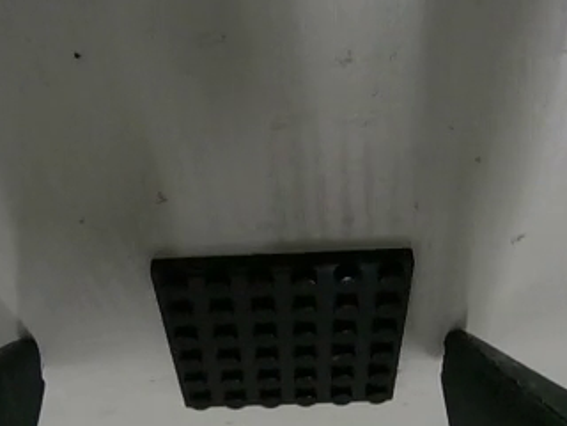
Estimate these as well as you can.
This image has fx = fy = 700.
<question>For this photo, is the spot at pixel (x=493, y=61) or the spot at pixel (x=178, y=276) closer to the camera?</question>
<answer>The spot at pixel (x=493, y=61).</answer>
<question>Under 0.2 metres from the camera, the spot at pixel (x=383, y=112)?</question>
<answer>Yes.</answer>
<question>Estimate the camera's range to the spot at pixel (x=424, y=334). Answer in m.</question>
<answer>0.149 metres.</answer>
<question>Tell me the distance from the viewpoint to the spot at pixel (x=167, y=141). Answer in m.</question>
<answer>0.110 metres.</answer>
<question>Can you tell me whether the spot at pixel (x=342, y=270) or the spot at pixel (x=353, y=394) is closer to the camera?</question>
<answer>The spot at pixel (x=342, y=270).</answer>
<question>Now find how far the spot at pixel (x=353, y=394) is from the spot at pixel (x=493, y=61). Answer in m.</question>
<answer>0.086 metres.</answer>
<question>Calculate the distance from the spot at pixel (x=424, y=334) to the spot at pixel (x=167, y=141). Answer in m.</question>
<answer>0.072 metres.</answer>
